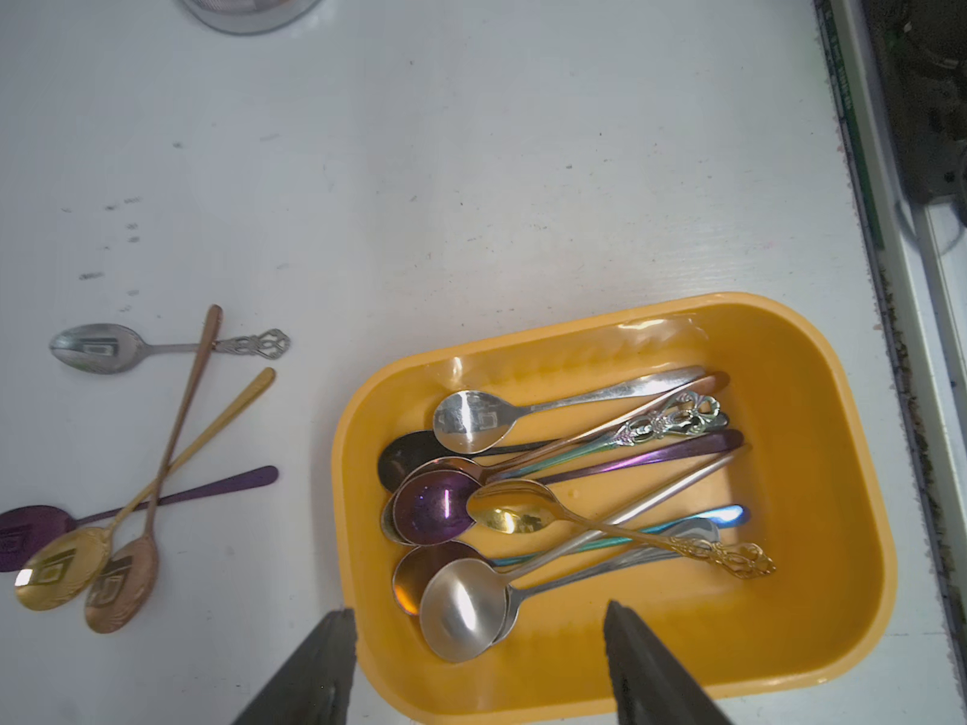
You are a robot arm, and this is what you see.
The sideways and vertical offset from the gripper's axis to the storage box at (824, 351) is 16.8 centimetres right and 1.8 centimetres up.
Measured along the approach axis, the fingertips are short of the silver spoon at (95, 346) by 21.1 centimetres.
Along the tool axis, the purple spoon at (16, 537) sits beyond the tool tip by 14.2 centimetres.
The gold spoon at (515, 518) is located 14.1 centimetres from the end effector's fingertips.
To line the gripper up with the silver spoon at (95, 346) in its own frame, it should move 25.8 centimetres left and 2.2 centimetres down.
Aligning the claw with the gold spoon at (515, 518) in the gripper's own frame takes 3.7 centimetres right and 7.9 centimetres down.
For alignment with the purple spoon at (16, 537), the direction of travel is left.
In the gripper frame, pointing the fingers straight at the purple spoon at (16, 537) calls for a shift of 30.0 centimetres left and 12.7 centimetres down.
